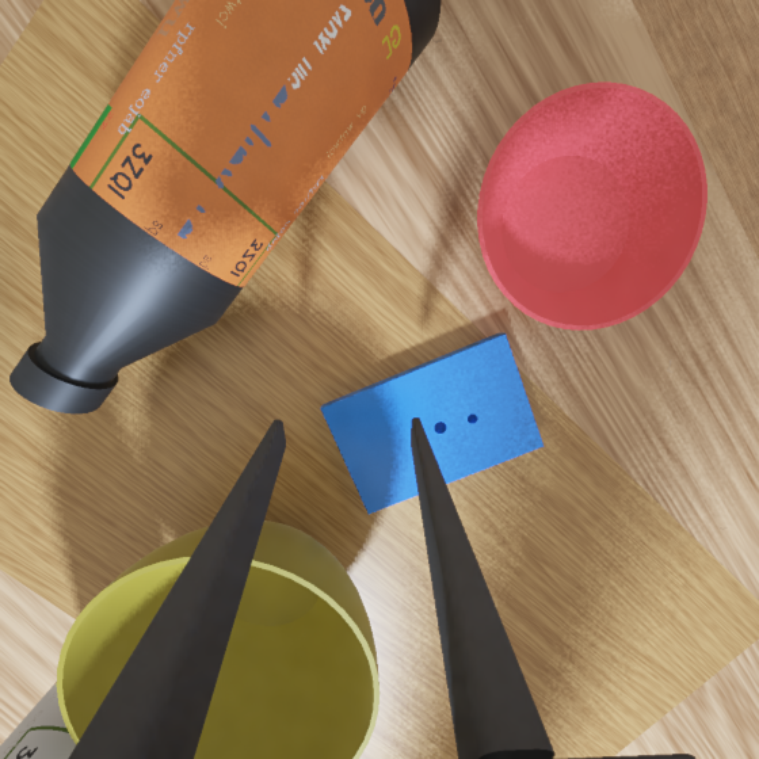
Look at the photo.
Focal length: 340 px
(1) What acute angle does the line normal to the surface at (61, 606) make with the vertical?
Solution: 2 deg.
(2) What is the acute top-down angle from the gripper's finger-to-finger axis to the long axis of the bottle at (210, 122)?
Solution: 49 deg.
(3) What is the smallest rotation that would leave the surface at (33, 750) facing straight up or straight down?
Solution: 90 deg.
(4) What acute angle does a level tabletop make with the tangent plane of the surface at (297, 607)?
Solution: 0 deg.
